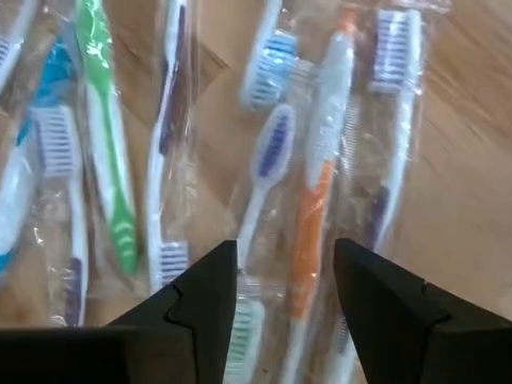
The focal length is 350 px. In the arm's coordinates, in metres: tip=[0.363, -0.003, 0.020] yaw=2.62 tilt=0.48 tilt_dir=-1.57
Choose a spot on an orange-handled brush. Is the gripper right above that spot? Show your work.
Orange-handled brush: at (314, 230)
Spot straight below the gripper: (301, 244)
Error right in the image: about 0.004 m
Error up in the image: about 0.005 m
Image right, in the arm's axes = (cos(yaw), sin(yaw)) = (cos(2.62), sin(2.62)) = (-0.867, 0.498)
Image up, in the arm's axes = (-sin(yaw), cos(yaw)) = (-0.498, -0.867)
Move = error right * image right + error up * image up = 0.004 * (-0.867, 0.498) + 0.005 * (-0.498, -0.867) = (-0.006, -0.002) m
Goal = tip + move = (0.363, -0.003) + (-0.006, -0.002) = (0.357, -0.005) m
Distance to move = sqrt((-0.006)^2 + (-0.002)^2) = 0.006 m
Lined up (within 0.02 m)? 0.006 < 0.02, so yes
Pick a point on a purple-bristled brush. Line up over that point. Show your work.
Purple-bristled brush: at (267, 160)
Spot straight below the gripper: (301, 244)
Error right in the image: about -0.013 m
Error up in the image: about 0.031 m
Image right, in the arm's axes = (cos(yaw), sin(yaw)) = (cos(2.62), sin(2.62)) = (-0.867, 0.498)
Image up, in the arm's axes = (-sin(yaw), cos(yaw)) = (-0.498, -0.867)
Move = error right * image right + error up * image up = -0.013 * (-0.867, 0.498) + 0.031 * (-0.498, -0.867) = (-0.004, -0.033) m
Goal = tip + move = (0.363, -0.003) + (-0.004, -0.033) = (0.359, -0.036) m
Distance to move = sqrt((-0.004)^2 + (-0.033)^2) = 0.033 m
Lined up already (within 0.02 m)? 0.033 >= 0.02, so no
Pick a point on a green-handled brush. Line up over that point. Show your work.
Green-handled brush: at (108, 149)
Spot straight below the gripper: (301, 244)
Error right in the image: about -0.077 m
Error up in the image: about 0.036 m
Image right, in the arm's axes = (cos(yaw), sin(yaw)) = (cos(2.62), sin(2.62)) = (-0.867, 0.498)
Image up, in the arm's axes = (-sin(yaw), cos(yaw)) = (-0.498, -0.867)
Move = error right * image right + error up * image up = -0.077 * (-0.867, 0.498) + 0.036 * (-0.498, -0.867) = (0.049, -0.070) m
Goal = tip + move = (0.363, -0.003) + (0.049, -0.070) = (0.412, -0.073) m
Distance to move = sqrt(0.049^2 + (-0.070)^2) = 0.085 m
Lined up already (within 0.02 m)? 0.085 >= 0.02, so no
